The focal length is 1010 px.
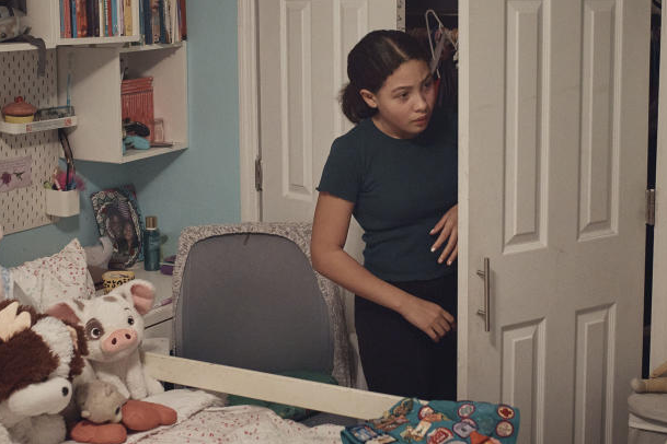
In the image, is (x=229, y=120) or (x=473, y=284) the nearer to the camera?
(x=473, y=284)

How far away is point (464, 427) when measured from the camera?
1902mm

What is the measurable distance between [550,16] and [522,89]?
0.64ft

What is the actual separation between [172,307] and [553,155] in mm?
1205

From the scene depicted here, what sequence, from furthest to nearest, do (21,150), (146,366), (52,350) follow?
(21,150)
(146,366)
(52,350)

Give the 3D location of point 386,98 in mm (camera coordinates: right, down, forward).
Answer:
(125, -292, 2386)

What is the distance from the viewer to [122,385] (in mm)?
2383

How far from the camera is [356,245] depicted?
10.2ft

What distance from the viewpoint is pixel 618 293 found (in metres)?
2.72

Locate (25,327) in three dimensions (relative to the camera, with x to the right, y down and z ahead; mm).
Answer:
(-641, 220, 2110)

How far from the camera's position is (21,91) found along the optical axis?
2969 millimetres

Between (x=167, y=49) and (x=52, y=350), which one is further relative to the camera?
(x=167, y=49)

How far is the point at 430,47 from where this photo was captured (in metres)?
2.66

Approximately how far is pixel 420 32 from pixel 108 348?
1181mm

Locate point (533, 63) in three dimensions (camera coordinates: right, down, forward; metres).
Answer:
(0.49, -0.39, 2.46)

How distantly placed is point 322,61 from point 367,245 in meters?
0.74

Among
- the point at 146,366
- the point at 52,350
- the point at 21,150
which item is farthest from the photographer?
the point at 21,150

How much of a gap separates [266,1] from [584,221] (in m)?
1.24

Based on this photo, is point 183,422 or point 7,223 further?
point 7,223

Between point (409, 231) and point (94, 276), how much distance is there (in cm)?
112

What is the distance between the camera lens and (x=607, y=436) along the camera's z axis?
2768 mm

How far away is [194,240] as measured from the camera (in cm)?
288

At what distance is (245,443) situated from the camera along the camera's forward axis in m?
2.16
